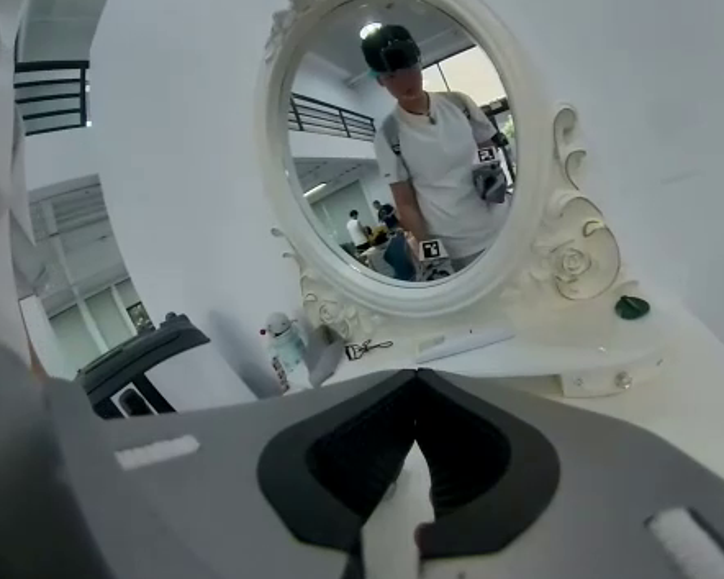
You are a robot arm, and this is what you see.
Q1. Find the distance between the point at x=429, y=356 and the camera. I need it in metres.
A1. 0.423 metres

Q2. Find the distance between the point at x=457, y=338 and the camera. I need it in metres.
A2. 0.409 metres

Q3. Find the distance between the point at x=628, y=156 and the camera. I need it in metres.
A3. 0.189 metres

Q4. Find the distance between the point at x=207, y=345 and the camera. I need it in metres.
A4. 0.795 metres

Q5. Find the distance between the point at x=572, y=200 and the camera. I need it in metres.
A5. 0.260 metres

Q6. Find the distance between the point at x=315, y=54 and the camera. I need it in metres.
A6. 0.370 metres

